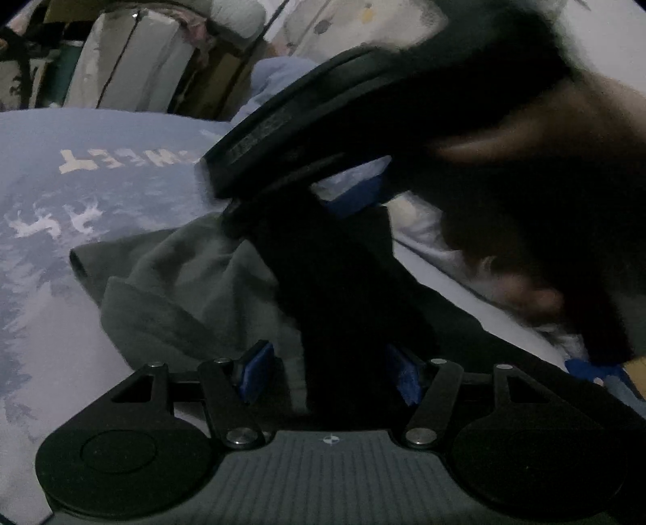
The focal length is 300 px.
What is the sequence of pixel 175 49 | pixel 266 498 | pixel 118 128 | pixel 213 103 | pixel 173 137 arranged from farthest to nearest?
pixel 213 103, pixel 175 49, pixel 173 137, pixel 118 128, pixel 266 498

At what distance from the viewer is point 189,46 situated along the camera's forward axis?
2.412ft

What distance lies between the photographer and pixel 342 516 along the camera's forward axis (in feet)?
0.13

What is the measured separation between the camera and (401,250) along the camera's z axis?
612 mm

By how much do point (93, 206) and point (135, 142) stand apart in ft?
0.86

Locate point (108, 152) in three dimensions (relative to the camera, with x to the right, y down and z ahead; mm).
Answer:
(-360, -201, 352)

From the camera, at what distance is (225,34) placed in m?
0.75

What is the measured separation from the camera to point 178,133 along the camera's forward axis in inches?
22.75

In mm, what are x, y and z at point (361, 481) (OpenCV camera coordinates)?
(5, 38, 47)

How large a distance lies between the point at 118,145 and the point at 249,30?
0.71 m

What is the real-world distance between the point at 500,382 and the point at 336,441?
53 mm

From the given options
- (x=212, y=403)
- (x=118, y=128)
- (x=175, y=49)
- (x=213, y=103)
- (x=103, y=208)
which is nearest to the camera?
(x=212, y=403)

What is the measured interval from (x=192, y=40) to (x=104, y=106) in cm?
37.1

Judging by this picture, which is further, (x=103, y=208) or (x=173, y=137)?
(x=173, y=137)

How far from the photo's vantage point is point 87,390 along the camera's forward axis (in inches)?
4.41

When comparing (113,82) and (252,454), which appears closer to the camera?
(252,454)

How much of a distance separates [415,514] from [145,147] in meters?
0.59

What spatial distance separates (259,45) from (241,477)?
145.8 centimetres

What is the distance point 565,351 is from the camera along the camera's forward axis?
0.72 meters

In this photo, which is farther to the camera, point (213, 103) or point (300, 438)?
point (213, 103)

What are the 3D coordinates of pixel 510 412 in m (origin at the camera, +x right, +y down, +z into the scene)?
(0.044, 0.034, 0.061)

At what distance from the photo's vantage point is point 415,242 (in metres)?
0.61

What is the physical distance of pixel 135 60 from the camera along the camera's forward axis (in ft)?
2.00
